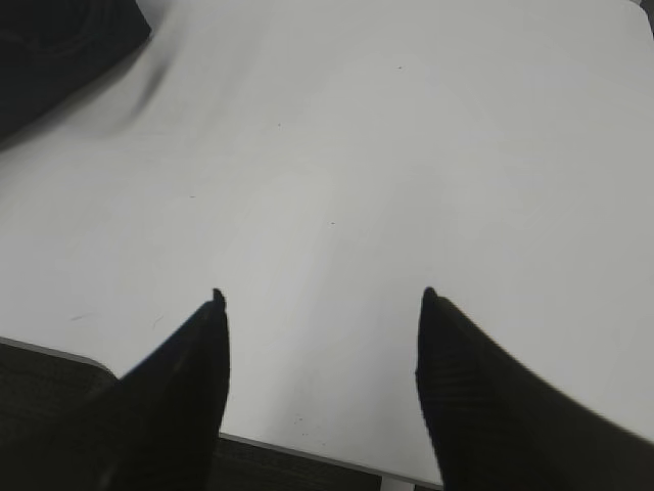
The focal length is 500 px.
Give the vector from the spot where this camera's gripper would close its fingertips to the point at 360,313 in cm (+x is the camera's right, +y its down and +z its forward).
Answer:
(2.3, 3.7, 24.1)

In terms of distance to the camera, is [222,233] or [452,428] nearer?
[452,428]

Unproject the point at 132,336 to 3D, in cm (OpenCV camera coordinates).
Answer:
(-13.3, 7.3, 33.9)

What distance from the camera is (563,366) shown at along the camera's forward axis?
1.159 ft

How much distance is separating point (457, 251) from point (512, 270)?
0.146 ft

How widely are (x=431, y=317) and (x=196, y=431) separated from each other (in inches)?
2.05

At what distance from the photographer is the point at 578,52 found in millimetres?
560

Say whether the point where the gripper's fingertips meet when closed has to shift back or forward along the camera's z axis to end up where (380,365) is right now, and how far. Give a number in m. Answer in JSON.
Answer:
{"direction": "forward", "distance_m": 0.221}

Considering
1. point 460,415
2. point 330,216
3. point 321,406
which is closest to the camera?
point 460,415

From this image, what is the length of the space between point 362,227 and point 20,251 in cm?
25.3

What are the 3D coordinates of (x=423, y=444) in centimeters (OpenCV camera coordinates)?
(5.9, 13.7, 31.7)

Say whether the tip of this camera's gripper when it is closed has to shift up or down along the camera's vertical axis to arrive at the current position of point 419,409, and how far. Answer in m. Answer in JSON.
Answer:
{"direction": "down", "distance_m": 0.094}

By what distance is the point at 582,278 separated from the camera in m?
0.395

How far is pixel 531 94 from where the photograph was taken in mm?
512

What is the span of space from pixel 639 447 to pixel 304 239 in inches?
13.13

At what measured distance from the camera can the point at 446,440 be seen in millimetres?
102

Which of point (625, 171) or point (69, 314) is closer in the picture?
point (69, 314)

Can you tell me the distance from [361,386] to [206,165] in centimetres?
22.2

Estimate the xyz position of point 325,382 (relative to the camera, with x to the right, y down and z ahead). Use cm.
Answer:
(-0.3, 10.3, 33.3)

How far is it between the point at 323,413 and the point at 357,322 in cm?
6.7

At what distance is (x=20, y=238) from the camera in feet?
1.220

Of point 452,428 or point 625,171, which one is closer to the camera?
point 452,428

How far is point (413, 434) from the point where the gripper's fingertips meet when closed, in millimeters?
231

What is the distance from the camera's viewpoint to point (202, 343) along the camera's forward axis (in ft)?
0.315

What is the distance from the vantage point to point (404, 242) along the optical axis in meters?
0.399

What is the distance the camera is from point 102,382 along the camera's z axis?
319 mm

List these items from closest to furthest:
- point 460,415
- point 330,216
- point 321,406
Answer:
1. point 460,415
2. point 321,406
3. point 330,216
